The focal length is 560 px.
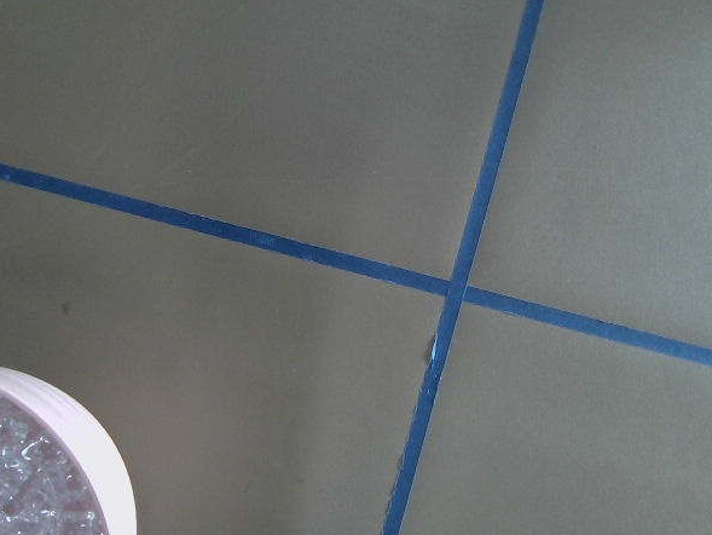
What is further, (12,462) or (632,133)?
(632,133)

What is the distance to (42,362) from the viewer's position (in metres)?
0.351

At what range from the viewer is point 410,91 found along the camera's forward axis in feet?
1.127

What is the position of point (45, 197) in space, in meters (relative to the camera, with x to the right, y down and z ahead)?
(-0.196, -0.044, 0.349)

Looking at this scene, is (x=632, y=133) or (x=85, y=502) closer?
(x=85, y=502)

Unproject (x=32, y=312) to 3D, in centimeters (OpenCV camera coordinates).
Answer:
(-20.5, 2.9, 35.1)

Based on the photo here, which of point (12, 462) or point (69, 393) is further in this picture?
point (69, 393)

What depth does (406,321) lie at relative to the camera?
1.138 ft

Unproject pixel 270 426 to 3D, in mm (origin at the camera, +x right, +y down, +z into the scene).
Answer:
(-54, 100, 350)

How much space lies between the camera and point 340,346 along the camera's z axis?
34.8 cm

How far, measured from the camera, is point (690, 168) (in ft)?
1.121

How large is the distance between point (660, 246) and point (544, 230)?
0.232 ft

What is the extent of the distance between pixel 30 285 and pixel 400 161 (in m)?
0.246

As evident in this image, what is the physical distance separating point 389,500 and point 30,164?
0.309 metres

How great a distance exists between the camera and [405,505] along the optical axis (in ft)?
1.145

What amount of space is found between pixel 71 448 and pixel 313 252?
0.548 feet

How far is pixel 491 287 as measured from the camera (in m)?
0.345

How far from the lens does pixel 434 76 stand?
343mm

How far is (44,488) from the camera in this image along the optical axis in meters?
0.308

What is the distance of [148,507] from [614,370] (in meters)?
0.304

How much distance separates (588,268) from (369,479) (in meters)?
0.188
